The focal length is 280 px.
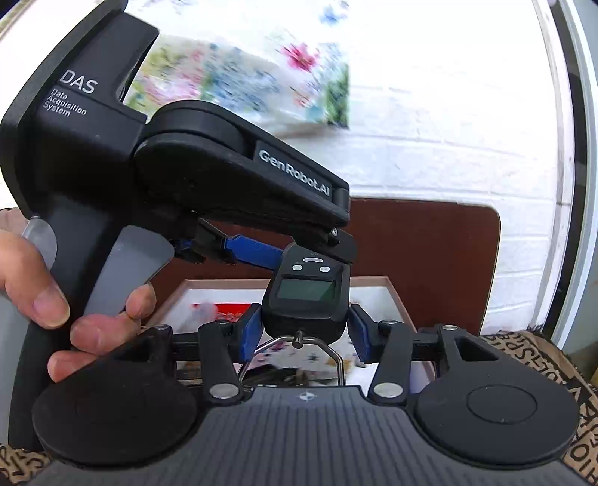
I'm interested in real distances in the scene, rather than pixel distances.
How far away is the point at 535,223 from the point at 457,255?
22.7cm

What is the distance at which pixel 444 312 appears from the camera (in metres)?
0.404

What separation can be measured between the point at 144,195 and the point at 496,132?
0.506m

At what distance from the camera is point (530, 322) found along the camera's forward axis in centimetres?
46.9

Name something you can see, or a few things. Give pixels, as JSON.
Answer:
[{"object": "leopard-print cloth", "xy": [538, 352]}]

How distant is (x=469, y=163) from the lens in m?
0.387

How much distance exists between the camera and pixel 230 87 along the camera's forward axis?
32.3cm

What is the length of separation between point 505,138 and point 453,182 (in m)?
0.144

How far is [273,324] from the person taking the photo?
126mm

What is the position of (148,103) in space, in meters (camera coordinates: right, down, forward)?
(-0.242, -0.214, 0.336)

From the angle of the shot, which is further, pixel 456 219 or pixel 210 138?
pixel 456 219

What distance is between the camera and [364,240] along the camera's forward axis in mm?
382

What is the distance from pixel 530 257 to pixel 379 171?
0.369 m

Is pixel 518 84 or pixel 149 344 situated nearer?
pixel 149 344

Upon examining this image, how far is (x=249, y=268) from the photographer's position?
39.8cm

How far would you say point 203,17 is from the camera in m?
0.256

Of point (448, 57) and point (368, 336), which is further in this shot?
point (448, 57)

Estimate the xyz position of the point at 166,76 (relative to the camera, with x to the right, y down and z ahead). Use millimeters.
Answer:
(-202, -238, 309)
